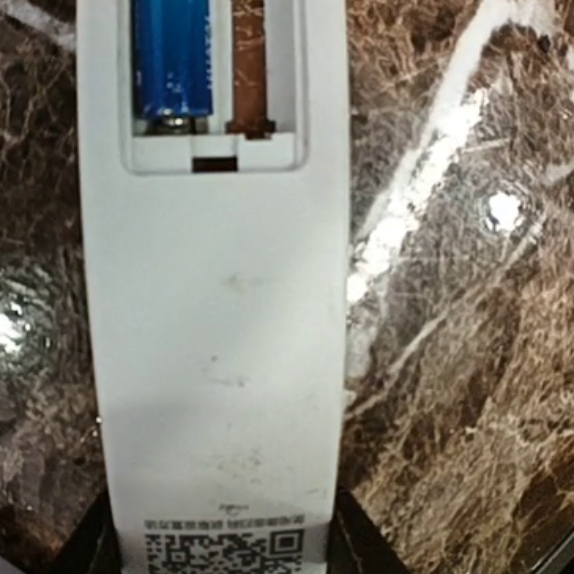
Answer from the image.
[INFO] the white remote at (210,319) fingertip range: 5 centimeters
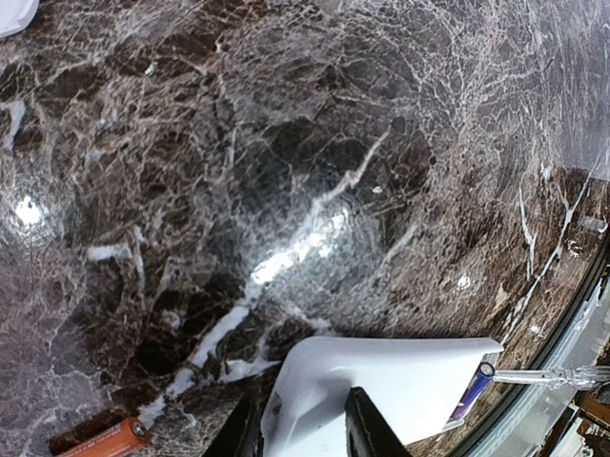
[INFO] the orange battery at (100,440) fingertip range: 7 centimeters
